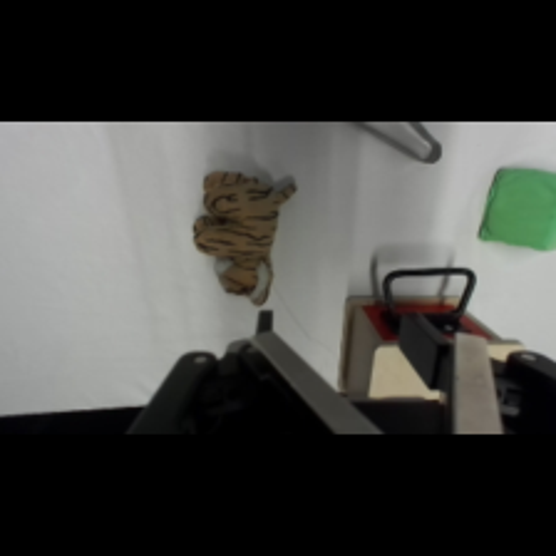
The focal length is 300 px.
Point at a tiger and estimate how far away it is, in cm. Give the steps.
Position in the image: (239, 229)
Edge pixels: (194, 222), (271, 241)
Apparent size = √((271 - 194)² + (241 - 222)²) = 79 px
True size ≈ 8.2 cm
Depth = focal length × true size / apparent size = 300 × 8.2 / 79 = 31.1 cm
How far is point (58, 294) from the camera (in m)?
0.367
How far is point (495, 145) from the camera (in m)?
0.319
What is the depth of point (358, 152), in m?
0.317
